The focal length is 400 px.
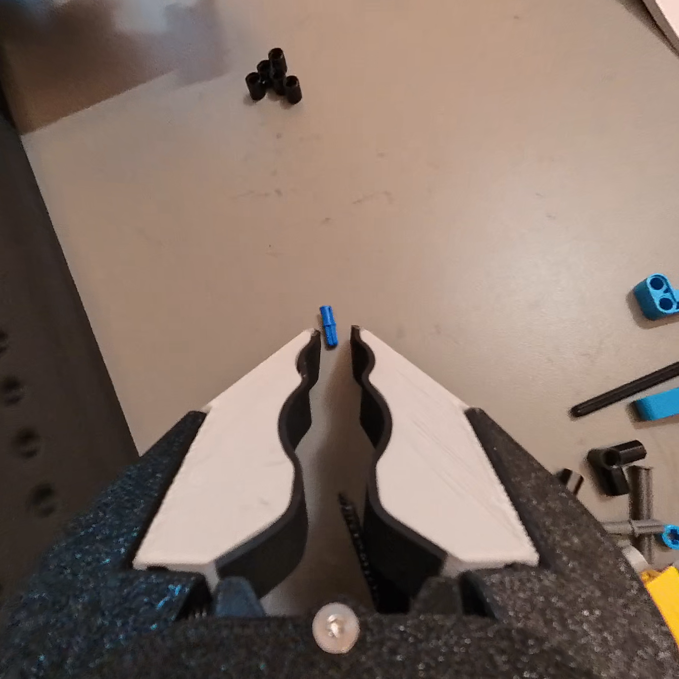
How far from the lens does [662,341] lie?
5.75 inches

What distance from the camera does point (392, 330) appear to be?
15.9cm

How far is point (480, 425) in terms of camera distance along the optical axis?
8.8 centimetres

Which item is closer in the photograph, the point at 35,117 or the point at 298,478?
the point at 298,478

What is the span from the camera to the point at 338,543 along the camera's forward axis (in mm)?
138

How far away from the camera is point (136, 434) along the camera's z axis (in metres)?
0.159

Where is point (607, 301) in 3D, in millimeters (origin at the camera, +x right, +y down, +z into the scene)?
(102, -14, 153)

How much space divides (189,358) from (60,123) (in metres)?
0.144

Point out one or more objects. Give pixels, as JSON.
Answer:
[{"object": "small blue pin", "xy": [328, 327]}]

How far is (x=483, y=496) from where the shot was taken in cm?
7.1

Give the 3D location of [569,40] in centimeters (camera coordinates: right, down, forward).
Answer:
(10.2, -13.1, 18.8)

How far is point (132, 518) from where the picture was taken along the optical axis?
2.65 inches

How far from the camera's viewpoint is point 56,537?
129mm

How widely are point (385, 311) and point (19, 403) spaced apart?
141 mm

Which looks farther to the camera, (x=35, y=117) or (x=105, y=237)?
(x=35, y=117)

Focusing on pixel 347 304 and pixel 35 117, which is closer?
pixel 347 304

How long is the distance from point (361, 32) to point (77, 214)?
159mm

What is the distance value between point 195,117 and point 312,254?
3.69 inches
